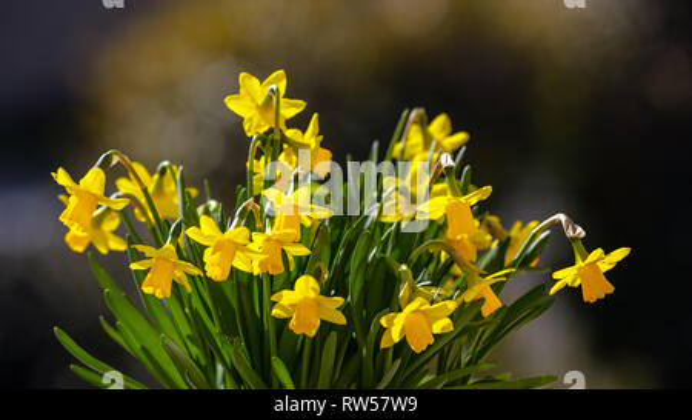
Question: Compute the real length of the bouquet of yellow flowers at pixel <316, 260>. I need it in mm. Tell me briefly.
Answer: I'd put the bouquet of yellow flowers at pixel <316, 260> at 344 mm.

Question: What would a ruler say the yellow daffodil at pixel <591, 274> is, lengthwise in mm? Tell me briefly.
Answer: 53 mm end to end.

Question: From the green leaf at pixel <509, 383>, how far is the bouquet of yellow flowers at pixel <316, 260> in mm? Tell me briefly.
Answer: Approximately 149 mm.

